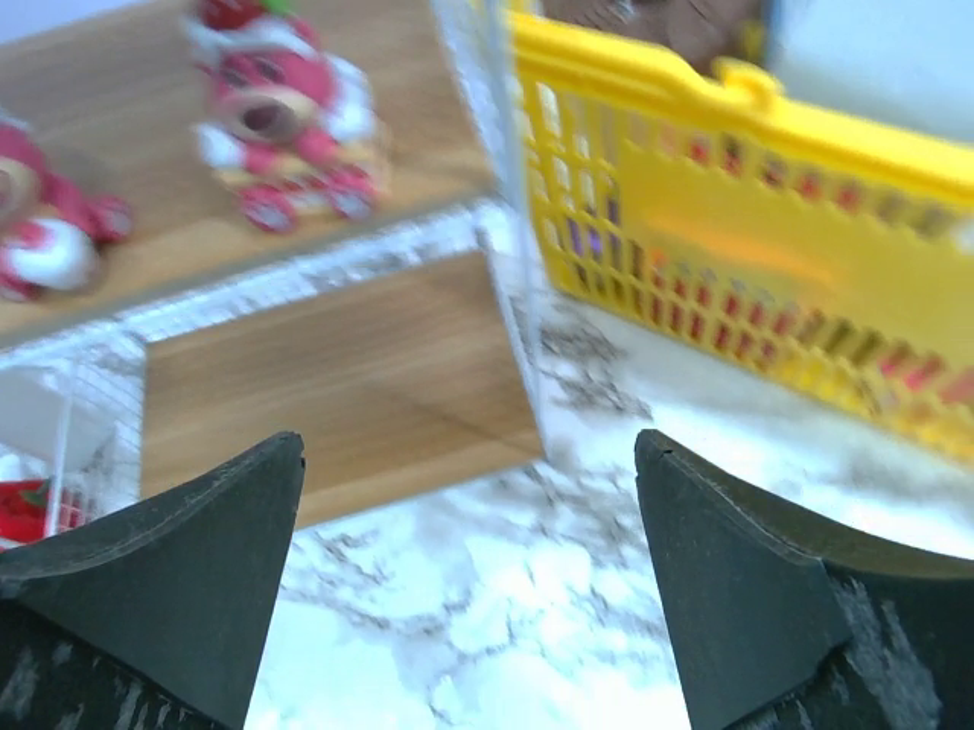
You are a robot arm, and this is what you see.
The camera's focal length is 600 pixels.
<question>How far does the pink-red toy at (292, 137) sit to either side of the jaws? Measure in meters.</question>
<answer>Left 0.051 metres</answer>
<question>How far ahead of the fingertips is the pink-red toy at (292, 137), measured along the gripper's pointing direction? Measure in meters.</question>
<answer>Roughly 0.083 metres</answer>
